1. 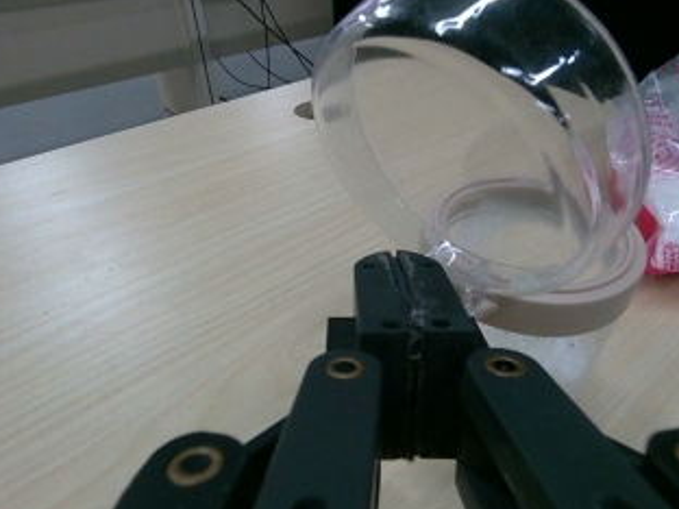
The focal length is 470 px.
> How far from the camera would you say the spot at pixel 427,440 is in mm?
86
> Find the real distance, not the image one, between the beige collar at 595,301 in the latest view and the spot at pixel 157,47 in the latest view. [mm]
1620
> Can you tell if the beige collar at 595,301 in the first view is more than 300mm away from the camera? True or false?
false
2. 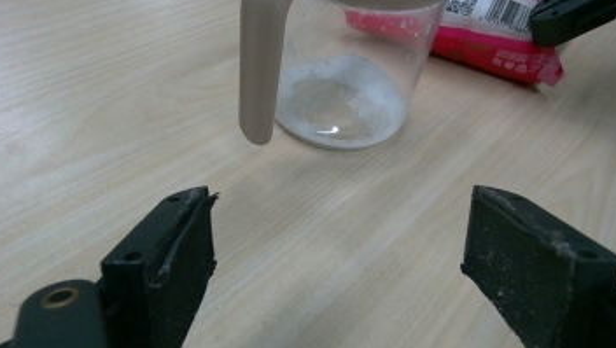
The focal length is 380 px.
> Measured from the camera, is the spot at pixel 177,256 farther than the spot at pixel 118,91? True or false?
false
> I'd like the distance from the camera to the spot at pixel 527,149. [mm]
212
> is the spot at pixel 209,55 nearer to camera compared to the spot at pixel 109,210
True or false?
false
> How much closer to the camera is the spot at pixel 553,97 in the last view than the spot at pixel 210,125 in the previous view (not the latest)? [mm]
213
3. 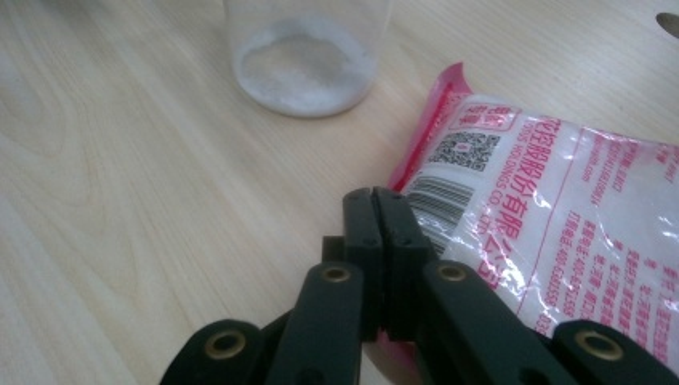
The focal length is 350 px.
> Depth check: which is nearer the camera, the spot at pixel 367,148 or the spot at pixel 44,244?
spot at pixel 44,244
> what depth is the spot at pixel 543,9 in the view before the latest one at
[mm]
225
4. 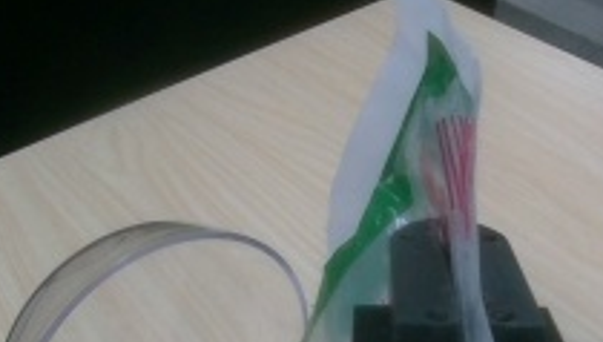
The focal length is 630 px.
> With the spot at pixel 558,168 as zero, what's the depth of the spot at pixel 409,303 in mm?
-324
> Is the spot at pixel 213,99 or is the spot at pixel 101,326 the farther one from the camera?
spot at pixel 213,99
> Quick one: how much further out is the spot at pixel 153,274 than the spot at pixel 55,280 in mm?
241
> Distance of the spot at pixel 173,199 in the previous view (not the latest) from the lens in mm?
145
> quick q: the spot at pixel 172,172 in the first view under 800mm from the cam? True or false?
true
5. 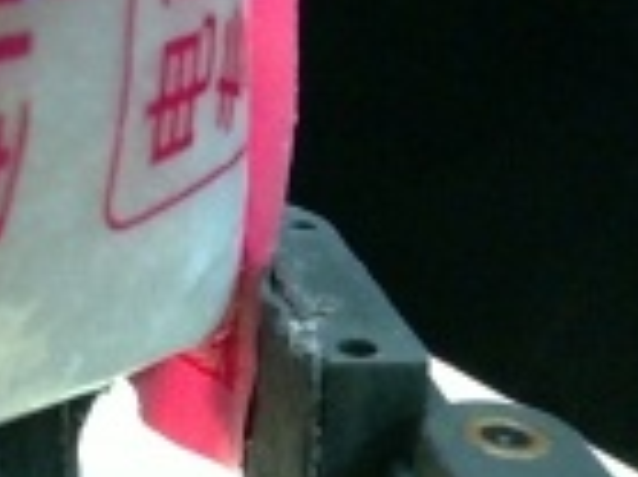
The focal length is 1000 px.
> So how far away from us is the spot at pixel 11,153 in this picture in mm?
59
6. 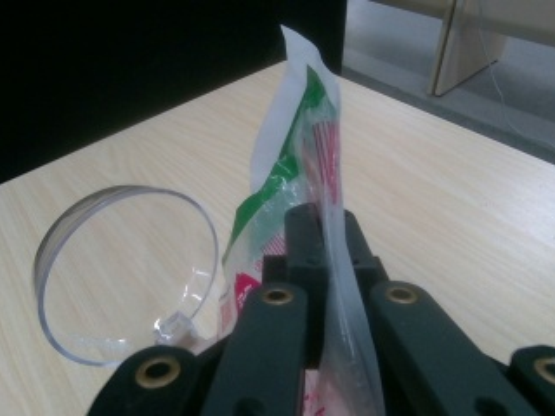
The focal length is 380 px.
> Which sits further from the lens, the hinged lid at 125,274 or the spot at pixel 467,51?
spot at pixel 467,51
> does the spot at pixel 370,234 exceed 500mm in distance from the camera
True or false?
false
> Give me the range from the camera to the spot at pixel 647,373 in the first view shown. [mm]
228
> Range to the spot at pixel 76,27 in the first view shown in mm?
1318
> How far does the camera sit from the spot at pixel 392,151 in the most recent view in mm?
438
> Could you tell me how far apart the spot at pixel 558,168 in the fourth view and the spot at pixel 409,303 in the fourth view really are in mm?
361
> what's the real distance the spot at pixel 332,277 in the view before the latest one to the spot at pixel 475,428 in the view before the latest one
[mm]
19
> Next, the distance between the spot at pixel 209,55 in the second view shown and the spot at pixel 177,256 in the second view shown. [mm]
197
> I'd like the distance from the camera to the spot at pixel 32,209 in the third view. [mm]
134
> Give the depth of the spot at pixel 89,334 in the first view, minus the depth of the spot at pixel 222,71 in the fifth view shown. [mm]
190
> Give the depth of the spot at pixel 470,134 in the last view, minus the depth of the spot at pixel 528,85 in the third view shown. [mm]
225
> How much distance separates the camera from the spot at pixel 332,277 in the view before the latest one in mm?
90
